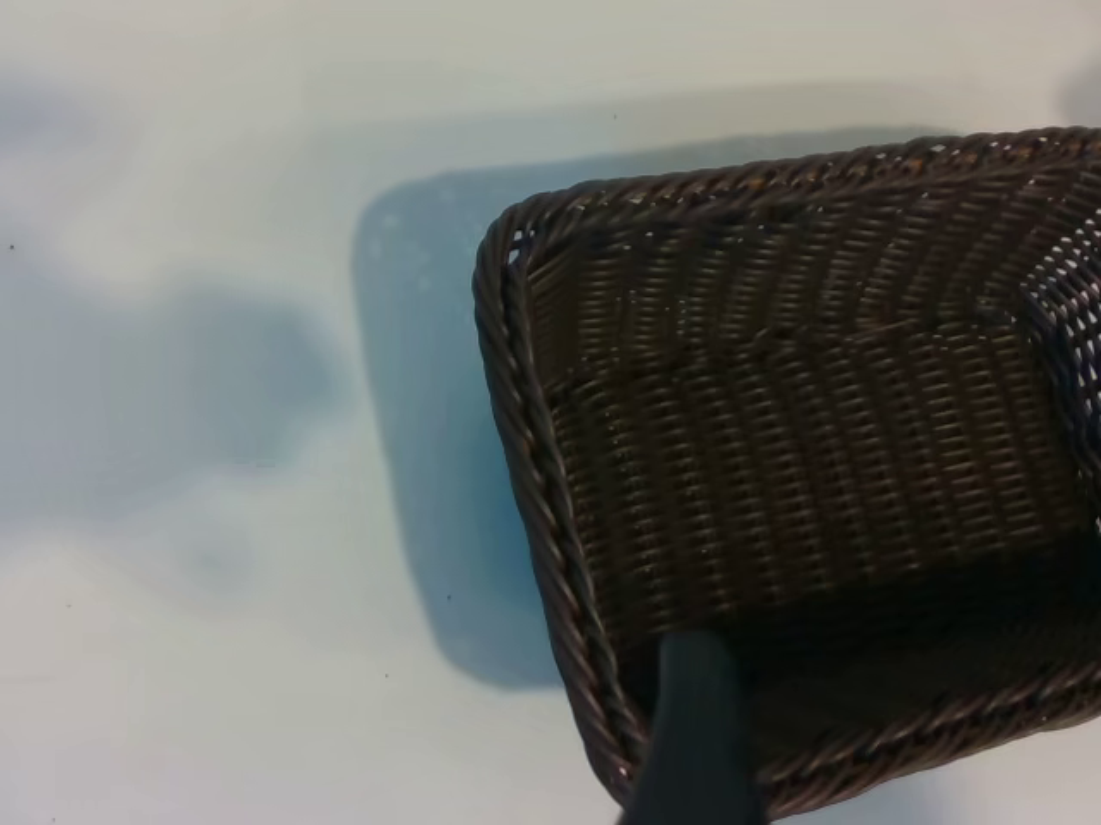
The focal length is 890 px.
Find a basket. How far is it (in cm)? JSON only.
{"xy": [793, 387], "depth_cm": 37.2}
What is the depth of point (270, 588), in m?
0.31
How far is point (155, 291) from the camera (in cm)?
33.5
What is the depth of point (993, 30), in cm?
47.0
